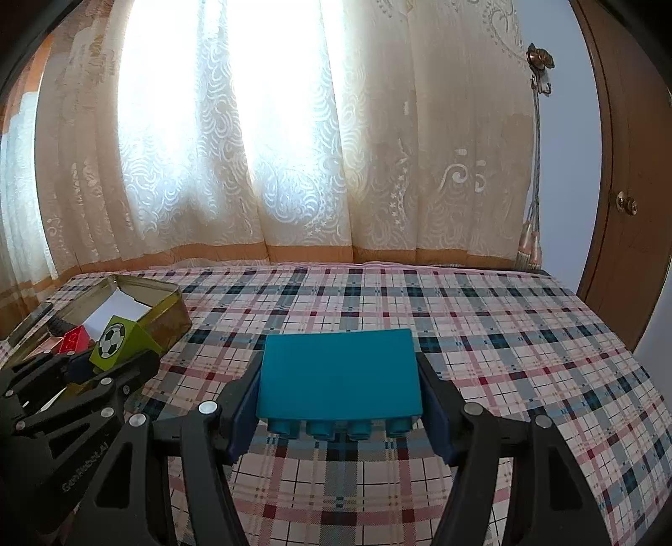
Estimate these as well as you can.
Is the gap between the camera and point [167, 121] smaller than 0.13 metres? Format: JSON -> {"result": false}
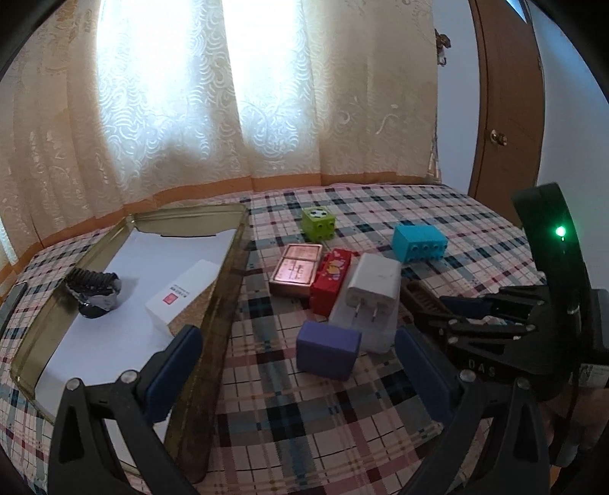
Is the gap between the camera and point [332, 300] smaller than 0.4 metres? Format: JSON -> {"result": true}
